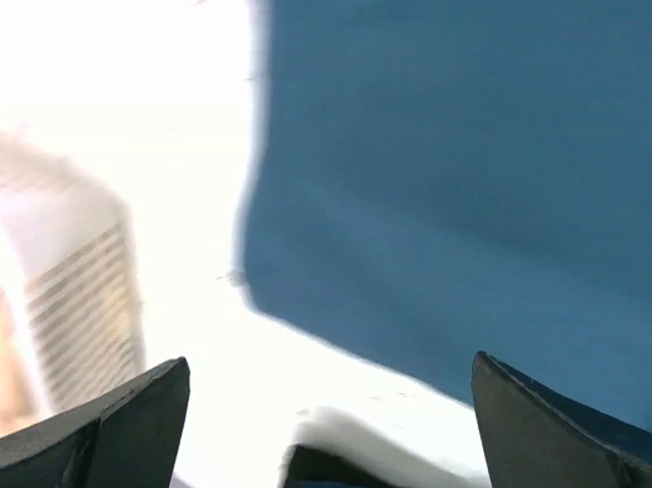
[INFO] the blue fabric near (496, 177) offset from fingertips along pointing direction: 90 mm
